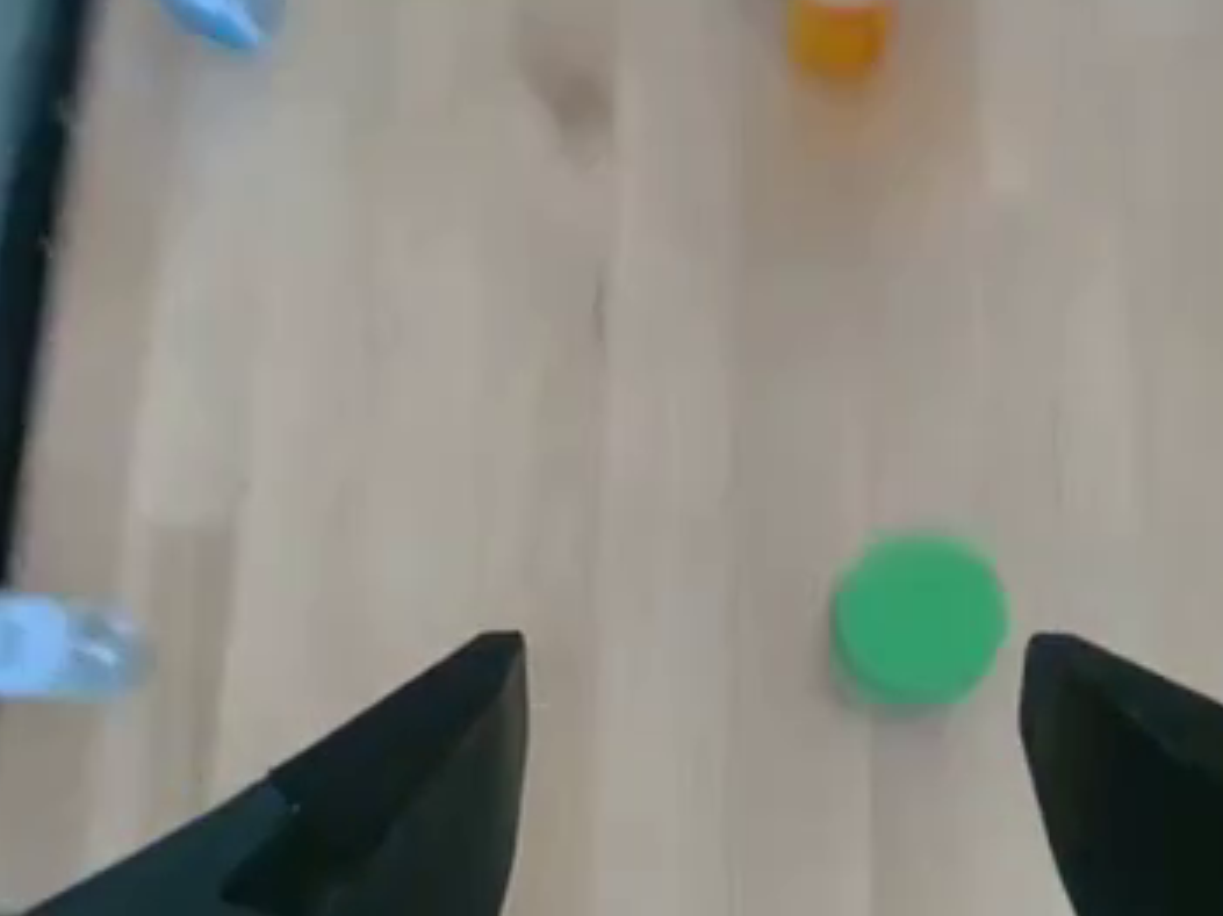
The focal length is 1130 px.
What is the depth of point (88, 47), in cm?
49.3
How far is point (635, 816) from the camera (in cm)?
38.8
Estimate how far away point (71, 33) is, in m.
0.49
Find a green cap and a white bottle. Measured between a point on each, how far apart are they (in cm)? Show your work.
Green cap: pixel (921, 614), depth ≈ 30.0 cm
White bottle: pixel (47, 649), depth ≈ 36.6 cm
Offset across the image ≈ 27.1 cm
Depth offset = 36.6 − 30.0 = 6.6 cm
Straight-line distance = √(offset across the image² + depth offset²) = √(27.1² + 6.6²) = 27.9 cm
